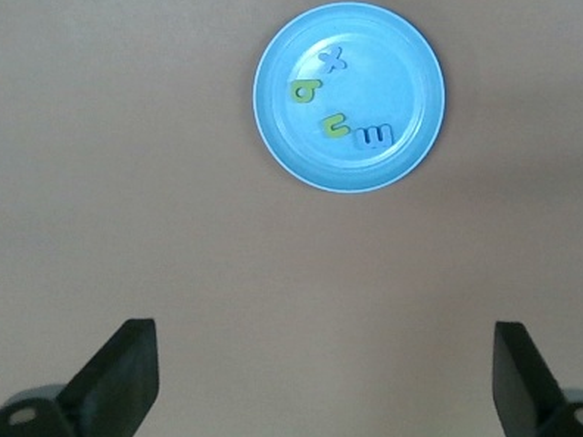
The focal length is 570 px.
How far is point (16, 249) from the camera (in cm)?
64.7
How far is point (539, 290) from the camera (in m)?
0.654
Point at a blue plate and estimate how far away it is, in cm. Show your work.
Position in the image: (348, 80)
Edge pixels: (253, 97), (443, 97)
Size in pixels = 443 - 253 = 190 px
Physical size ≈ 19.9 cm
Depth = focal length · physical size / size in pixels = 570 · 19.9 / 190 = 59.7 cm
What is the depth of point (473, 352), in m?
0.667
